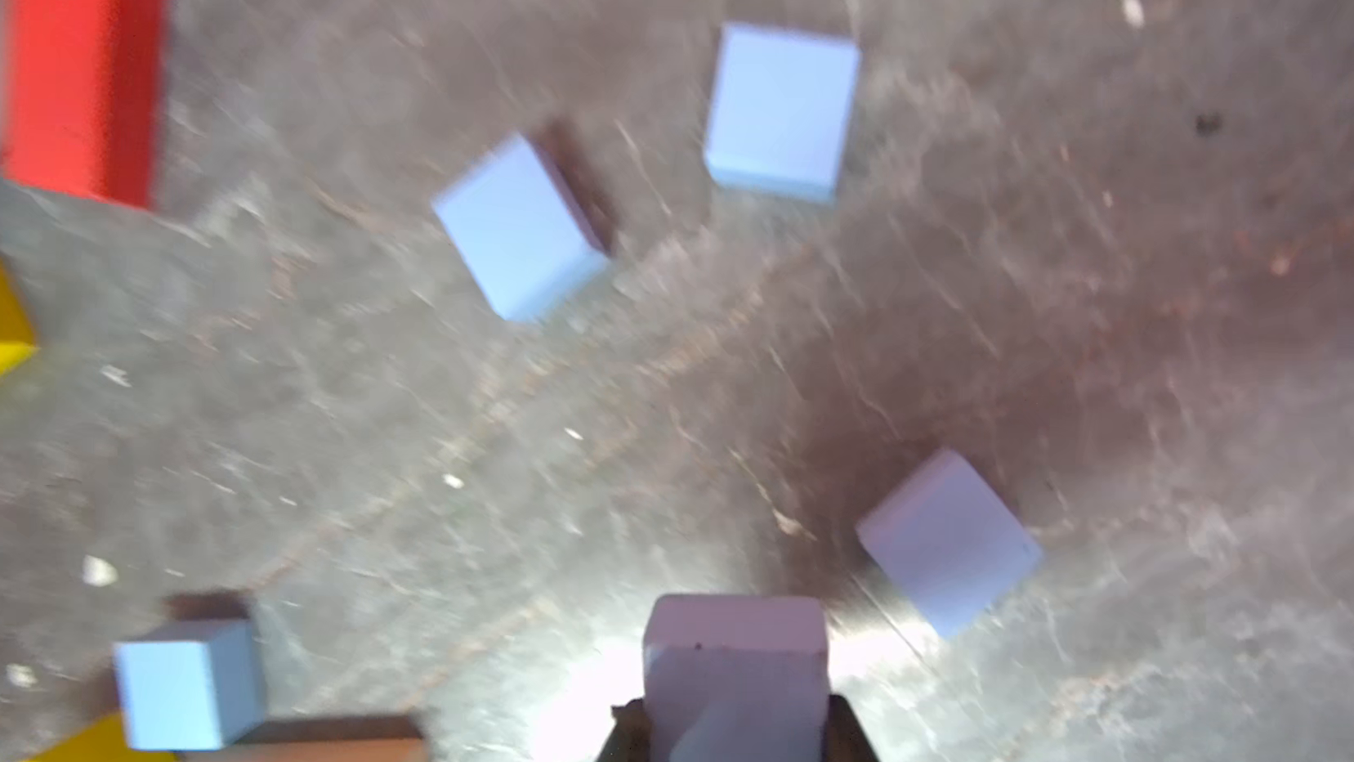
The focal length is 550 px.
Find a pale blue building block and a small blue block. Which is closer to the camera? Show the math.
Pale blue building block: pixel (193, 703), depth ≈ 15.5 cm
Small blue block: pixel (787, 73), depth ≈ 12.3 cm
Depths: 12.3 < 15.5
Closer: small blue block
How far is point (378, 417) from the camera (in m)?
0.16
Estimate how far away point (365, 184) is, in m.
0.15
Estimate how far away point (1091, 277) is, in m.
0.13
